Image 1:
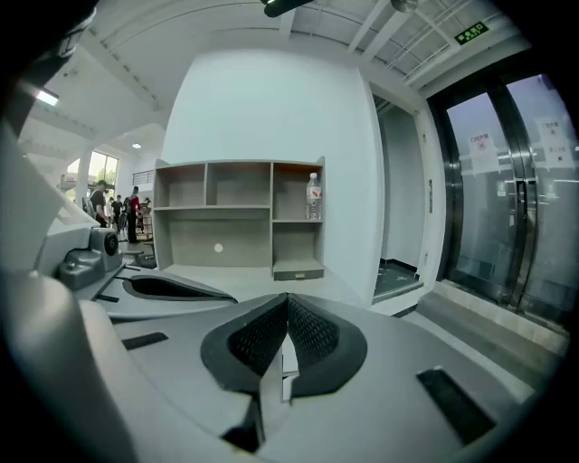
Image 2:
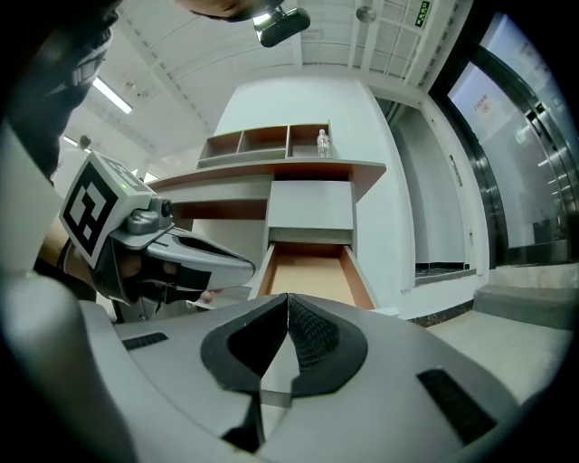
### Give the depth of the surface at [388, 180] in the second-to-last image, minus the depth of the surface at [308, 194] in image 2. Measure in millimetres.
1430

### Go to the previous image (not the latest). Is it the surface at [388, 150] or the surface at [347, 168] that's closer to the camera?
surface at [347, 168]

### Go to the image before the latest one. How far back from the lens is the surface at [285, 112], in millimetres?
695

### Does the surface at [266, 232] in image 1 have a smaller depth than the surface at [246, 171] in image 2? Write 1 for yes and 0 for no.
0

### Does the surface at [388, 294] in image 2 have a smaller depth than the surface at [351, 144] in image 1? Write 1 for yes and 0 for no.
1

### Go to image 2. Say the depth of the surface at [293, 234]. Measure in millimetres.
333

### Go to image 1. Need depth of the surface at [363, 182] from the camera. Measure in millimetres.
817

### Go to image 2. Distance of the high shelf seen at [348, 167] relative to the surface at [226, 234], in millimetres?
680

